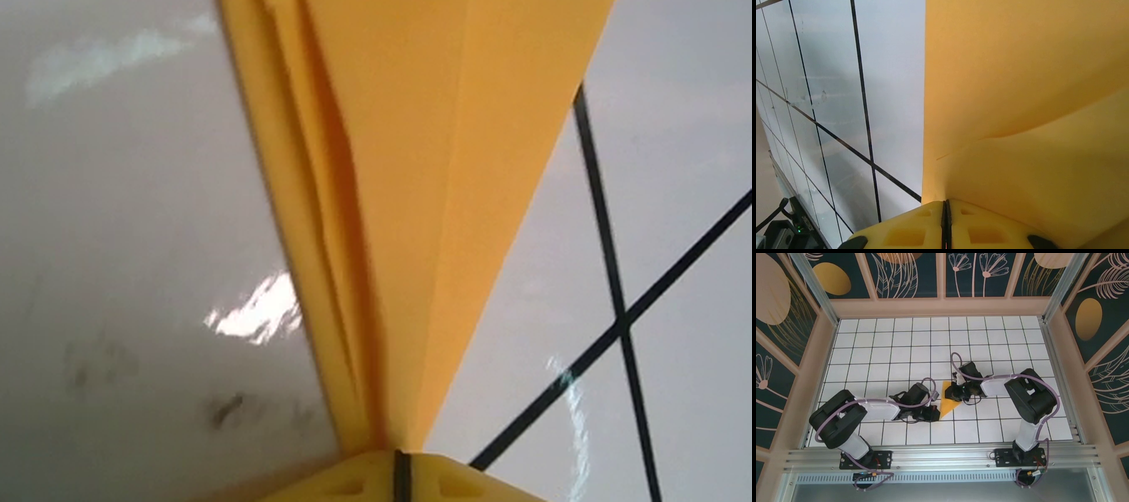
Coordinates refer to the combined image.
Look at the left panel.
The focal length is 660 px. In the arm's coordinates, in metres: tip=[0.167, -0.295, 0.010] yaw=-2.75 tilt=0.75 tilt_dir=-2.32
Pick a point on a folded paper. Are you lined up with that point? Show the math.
Folded paper: at (429, 92)
Spot straight below the gripper: (388, 478)
Offset right in the picture ≈ 0.005 m
Offset up in the picture ≈ 0.054 m
Picture right, in the arm's axes = (cos(yaw), sin(yaw)) = (cos(-2.75), sin(-2.75)) = (-0.924, -0.382)
Picture up, in the arm's axes = (-sin(yaw), cos(yaw)) = (0.382, -0.924)
Move = offset right · picture right + offset up · picture up = 0.005 · (-0.924, -0.382) + 0.054 · (0.382, -0.924) = (0.016, -0.052) m
Target = tip + move = (0.167, -0.295) + (0.016, -0.052) = (0.183, -0.347) m
Distance to move = √(0.016² + (-0.052)²) = 0.054 m
Lined up (within 0.02 m)? 0.054 ≥ 0.02, so no
